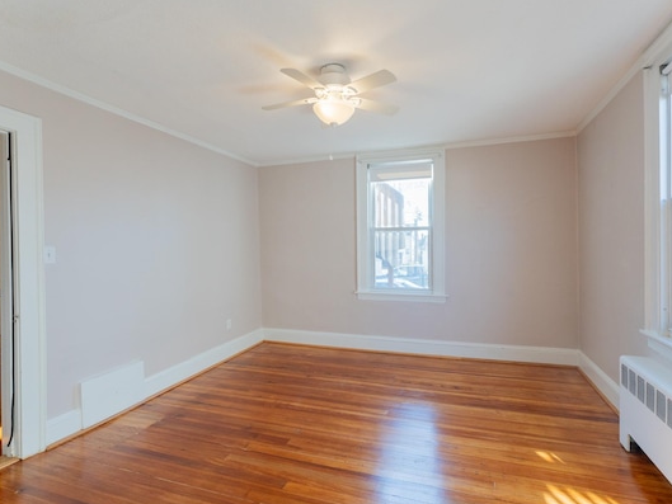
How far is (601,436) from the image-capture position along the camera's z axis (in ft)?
7.69

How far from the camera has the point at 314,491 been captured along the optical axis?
185cm

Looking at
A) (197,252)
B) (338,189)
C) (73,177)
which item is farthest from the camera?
(338,189)

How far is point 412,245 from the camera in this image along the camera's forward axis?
14.1 ft

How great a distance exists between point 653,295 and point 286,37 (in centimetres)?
267

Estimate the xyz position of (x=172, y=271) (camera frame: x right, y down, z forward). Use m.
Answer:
(-1.58, 0.19, 3.39)

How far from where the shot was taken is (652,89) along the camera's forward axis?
219 cm

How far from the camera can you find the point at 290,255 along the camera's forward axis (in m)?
4.75

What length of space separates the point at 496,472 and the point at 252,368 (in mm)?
2565

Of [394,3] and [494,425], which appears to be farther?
[494,425]

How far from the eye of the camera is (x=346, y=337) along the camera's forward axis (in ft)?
14.8

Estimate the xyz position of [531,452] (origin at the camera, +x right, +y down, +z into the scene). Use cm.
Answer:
(121, 125, 218)

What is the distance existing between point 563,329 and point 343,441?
278cm

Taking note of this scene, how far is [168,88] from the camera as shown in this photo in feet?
8.23

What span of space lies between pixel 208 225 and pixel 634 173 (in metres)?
3.75

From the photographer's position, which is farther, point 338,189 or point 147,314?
point 338,189

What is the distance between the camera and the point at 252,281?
4.70m

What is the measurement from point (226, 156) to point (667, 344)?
4.21m

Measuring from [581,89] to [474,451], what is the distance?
2681 mm

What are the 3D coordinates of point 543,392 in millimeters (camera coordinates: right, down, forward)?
(1798, 1230, 3067)

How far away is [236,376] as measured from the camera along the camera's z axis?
3582 millimetres

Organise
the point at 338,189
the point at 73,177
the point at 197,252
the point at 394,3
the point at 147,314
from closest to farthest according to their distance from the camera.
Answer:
the point at 394,3 < the point at 73,177 < the point at 147,314 < the point at 197,252 < the point at 338,189

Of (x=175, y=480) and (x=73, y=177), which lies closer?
(x=175, y=480)
